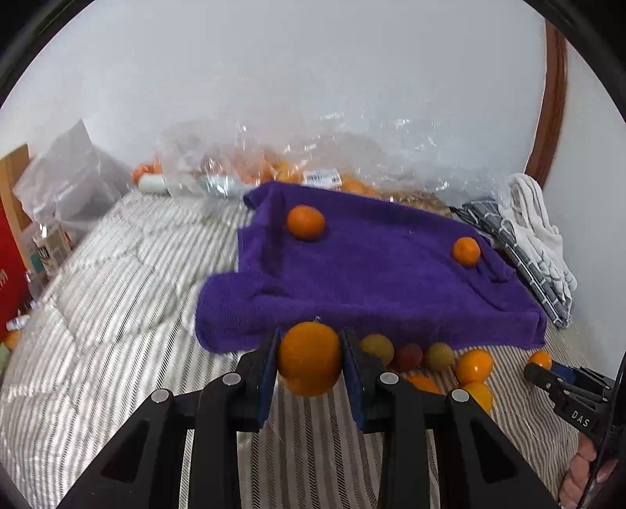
lens-to-pixel (211,109) distance = 34.3 cm
the orange fruit at (309,358) depth from viewpoint = 9.9 cm
the purple towel at (375,282) range from camera = 22.7 cm
camera distance pixel (143,372) minus pixel (330,476) = 2.3 cm
